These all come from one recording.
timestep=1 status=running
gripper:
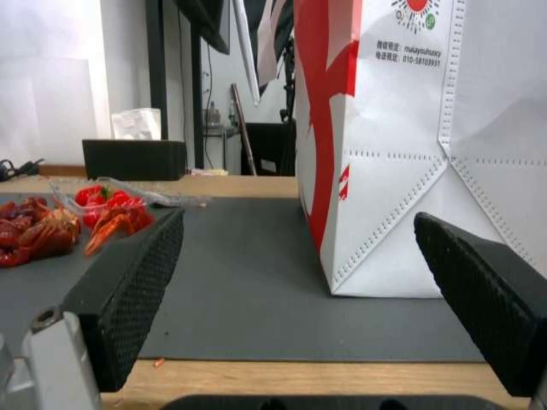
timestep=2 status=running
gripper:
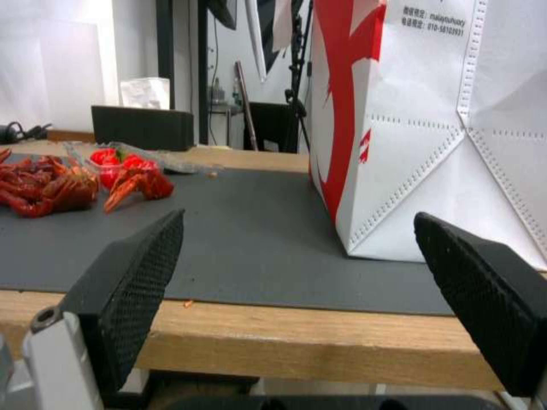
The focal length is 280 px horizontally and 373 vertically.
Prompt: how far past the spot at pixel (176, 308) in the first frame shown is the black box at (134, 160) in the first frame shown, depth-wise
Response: 486 mm

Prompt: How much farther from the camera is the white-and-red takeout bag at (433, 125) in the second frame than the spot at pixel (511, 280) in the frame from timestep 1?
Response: 159 mm

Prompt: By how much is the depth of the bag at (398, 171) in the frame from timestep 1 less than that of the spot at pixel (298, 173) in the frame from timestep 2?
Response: 334 mm

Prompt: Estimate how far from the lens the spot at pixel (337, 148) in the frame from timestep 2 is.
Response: 287 mm

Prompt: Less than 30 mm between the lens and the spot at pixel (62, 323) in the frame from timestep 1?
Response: Nope

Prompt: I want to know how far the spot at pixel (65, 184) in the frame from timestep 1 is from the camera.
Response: 677 mm

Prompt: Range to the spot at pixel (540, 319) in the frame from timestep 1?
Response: 69 mm

